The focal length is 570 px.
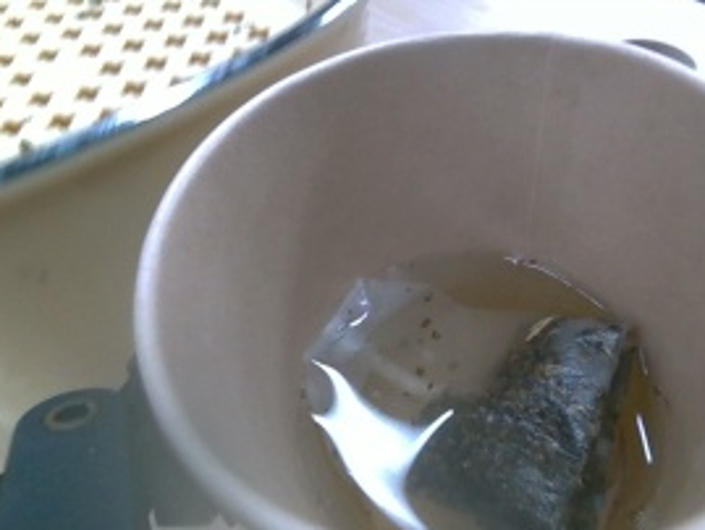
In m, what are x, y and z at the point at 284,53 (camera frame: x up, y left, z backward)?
(0.038, 0.012, -0.104)

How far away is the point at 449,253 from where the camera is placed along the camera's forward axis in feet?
0.50

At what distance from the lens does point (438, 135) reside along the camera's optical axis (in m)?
0.12

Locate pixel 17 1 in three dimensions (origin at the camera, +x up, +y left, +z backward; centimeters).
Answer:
(7.9, 10.0, -17.9)

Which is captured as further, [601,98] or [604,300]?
[604,300]

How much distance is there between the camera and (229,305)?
0.306ft

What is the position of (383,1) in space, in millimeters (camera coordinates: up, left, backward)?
(176, -22, -376)

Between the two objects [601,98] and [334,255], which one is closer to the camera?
[601,98]

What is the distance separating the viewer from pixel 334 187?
118 mm

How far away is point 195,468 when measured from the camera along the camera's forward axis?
63mm

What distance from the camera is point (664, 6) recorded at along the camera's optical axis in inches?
13.65

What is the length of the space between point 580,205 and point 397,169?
4.2cm

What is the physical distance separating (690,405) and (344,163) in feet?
0.26

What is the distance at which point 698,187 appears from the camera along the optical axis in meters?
0.09

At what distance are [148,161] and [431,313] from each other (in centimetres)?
8.1

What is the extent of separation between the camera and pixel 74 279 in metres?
0.10

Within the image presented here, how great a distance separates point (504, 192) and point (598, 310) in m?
0.04

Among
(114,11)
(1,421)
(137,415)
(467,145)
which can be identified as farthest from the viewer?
(1,421)

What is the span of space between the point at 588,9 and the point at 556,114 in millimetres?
301

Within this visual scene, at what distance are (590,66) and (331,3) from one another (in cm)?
5.1

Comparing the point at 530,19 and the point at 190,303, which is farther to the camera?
the point at 530,19

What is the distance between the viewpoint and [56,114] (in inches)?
5.49

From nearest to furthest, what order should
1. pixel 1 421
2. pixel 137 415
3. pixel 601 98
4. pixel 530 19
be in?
pixel 137 415
pixel 601 98
pixel 1 421
pixel 530 19
